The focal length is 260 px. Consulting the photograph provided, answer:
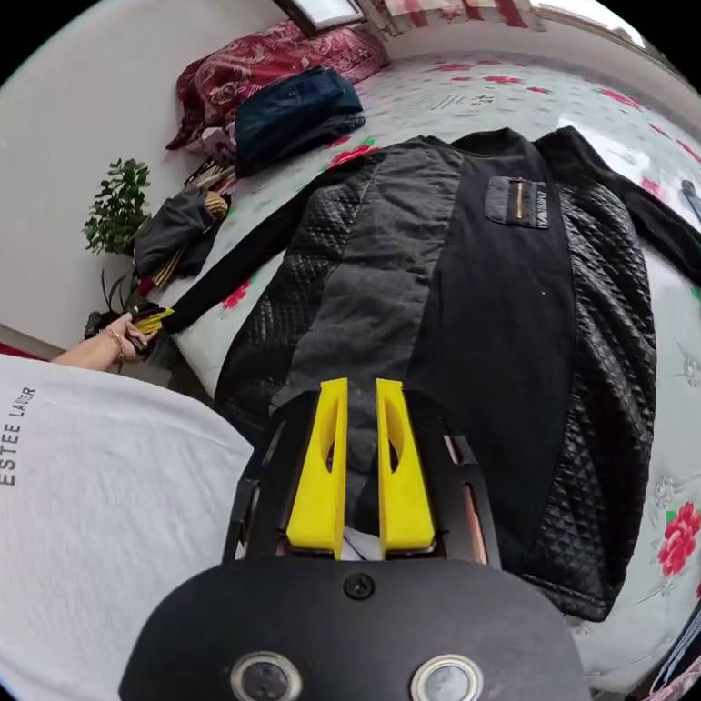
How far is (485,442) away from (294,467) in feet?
0.564

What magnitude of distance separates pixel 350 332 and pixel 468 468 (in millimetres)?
216

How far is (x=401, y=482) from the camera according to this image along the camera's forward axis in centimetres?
6.7

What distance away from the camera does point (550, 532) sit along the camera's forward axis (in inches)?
5.03

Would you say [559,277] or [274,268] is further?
[274,268]

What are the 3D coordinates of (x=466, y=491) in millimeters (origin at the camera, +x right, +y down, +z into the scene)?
(35, 40, 63)

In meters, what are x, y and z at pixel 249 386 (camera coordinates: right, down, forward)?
(-0.129, 0.044, 0.311)

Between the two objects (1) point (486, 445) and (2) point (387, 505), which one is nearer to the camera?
(2) point (387, 505)

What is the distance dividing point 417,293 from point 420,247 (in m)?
0.069

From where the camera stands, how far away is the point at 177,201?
0.591 m

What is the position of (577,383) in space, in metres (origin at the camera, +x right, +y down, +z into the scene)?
(0.192, 0.020, 0.165)

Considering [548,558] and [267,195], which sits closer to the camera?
[548,558]

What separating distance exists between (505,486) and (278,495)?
184 mm

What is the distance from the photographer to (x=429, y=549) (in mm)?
51

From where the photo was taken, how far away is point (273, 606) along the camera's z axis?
0.106 ft

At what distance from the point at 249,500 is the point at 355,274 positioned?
285 millimetres

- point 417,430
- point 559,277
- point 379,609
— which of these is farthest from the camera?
point 559,277

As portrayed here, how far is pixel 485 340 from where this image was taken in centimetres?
21.5

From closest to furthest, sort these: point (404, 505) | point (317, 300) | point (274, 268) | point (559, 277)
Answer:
point (404, 505) < point (559, 277) < point (317, 300) < point (274, 268)

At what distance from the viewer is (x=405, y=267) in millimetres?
286

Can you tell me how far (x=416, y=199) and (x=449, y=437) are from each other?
0.357 metres

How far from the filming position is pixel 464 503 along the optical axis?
58 mm

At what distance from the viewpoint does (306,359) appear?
286mm
